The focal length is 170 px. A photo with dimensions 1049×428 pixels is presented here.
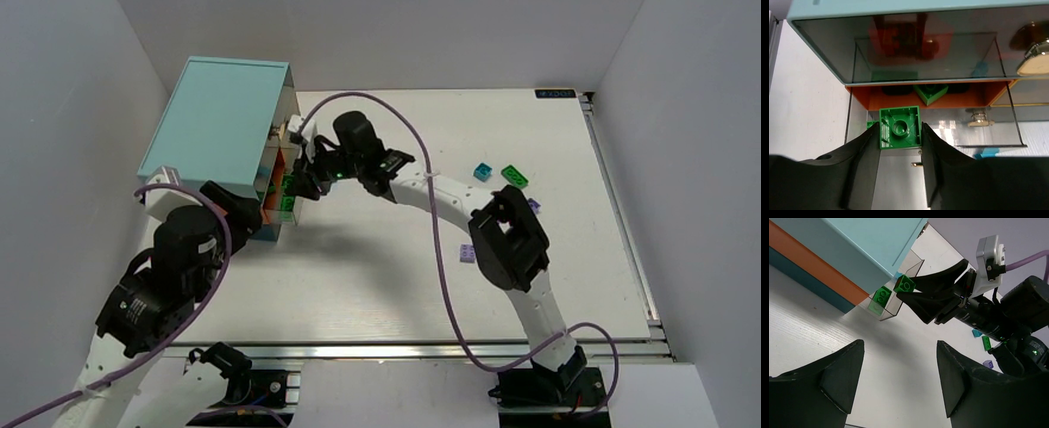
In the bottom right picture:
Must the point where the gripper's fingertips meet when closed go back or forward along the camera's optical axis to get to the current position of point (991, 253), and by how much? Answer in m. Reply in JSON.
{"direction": "forward", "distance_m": 0.055}

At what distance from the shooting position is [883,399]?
0.436 metres

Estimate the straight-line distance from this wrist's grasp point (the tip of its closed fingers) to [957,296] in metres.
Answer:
0.140

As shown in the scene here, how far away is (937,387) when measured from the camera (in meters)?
0.540

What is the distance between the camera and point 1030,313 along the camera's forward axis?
0.249 meters

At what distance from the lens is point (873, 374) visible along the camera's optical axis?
43.2cm

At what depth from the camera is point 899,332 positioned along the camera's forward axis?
496mm

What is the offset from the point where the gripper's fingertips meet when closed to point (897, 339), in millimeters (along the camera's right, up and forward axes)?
(-17, -25, 340)

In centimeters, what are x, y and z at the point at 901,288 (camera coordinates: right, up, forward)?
(-0.8, 6.5, 31.5)

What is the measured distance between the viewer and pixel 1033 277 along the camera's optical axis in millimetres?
241

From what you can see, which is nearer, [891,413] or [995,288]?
[995,288]

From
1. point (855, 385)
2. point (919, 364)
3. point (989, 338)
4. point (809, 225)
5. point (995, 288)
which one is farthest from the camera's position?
point (989, 338)

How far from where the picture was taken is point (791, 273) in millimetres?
338

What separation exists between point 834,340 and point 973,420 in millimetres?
375

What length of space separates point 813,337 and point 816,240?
220 mm

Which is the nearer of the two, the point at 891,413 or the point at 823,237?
the point at 823,237

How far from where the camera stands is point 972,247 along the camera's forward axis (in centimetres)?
68.0

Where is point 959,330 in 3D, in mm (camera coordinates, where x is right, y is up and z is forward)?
(201, -23, 645)

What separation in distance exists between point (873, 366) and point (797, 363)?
0.548 feet

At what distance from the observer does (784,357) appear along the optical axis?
1.104ft

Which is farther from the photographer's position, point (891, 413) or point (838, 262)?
point (891, 413)

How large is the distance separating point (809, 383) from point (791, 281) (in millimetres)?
378

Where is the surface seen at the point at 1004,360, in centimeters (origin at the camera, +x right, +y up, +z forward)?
(16.0, -5.8, 27.7)

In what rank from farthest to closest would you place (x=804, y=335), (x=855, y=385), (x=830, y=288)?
(x=804, y=335) > (x=830, y=288) > (x=855, y=385)

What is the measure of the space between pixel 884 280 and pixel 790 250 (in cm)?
16.6

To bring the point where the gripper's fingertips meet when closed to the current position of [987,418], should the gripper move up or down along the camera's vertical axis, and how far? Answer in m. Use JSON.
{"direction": "down", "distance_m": 0.017}

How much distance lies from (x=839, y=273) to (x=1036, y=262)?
29.23 inches
